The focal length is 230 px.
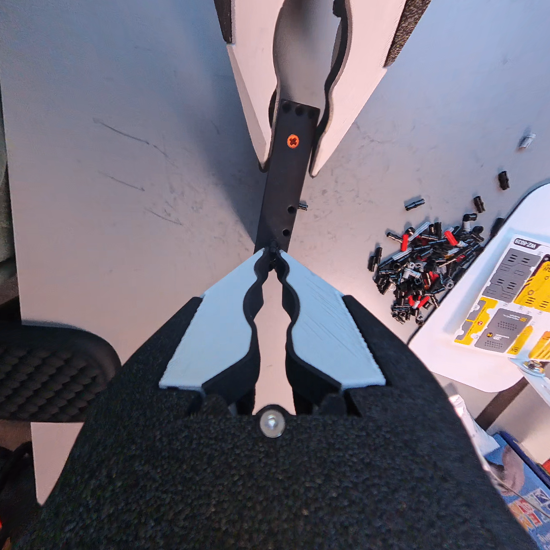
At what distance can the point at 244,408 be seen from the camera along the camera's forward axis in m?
0.299

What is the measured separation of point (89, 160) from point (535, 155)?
1.252ft

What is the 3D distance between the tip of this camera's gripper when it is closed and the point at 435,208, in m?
0.170

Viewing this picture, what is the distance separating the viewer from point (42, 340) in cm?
23.4

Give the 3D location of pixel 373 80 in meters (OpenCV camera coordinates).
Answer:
(0.049, -0.095, 0.113)

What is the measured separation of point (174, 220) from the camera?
211 millimetres

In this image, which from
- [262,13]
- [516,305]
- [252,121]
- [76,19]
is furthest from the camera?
[516,305]

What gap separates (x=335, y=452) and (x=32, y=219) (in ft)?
0.954

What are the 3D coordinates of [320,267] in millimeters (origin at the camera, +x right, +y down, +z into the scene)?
(46, -7, 234)

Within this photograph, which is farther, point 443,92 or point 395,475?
point 443,92

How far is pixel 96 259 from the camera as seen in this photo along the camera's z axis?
22.1 centimetres

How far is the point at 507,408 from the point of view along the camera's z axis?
323mm

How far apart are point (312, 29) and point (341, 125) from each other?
100 mm

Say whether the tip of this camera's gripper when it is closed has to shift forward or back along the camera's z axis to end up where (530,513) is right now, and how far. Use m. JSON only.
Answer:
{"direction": "forward", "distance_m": 0.123}

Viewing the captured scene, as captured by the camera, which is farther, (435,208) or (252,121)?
(435,208)

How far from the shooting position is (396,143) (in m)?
0.195

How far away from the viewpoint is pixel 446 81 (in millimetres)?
180

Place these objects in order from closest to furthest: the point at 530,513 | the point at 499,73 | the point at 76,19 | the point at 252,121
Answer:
the point at 252,121
the point at 76,19
the point at 499,73
the point at 530,513

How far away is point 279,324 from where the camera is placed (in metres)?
0.258

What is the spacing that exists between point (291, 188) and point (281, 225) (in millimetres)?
25

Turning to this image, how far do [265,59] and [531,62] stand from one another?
0.222m

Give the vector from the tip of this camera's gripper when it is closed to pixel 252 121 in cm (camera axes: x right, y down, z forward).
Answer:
(-1.3, -7.2, -2.3)

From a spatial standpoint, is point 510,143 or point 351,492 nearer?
point 351,492

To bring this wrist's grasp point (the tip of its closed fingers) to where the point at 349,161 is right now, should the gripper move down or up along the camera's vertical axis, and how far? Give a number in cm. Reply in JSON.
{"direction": "up", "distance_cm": 8.3}

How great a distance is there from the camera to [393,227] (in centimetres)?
22.1

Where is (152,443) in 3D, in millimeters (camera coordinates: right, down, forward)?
(-26, 35, 48)

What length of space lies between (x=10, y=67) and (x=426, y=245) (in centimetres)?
36.0
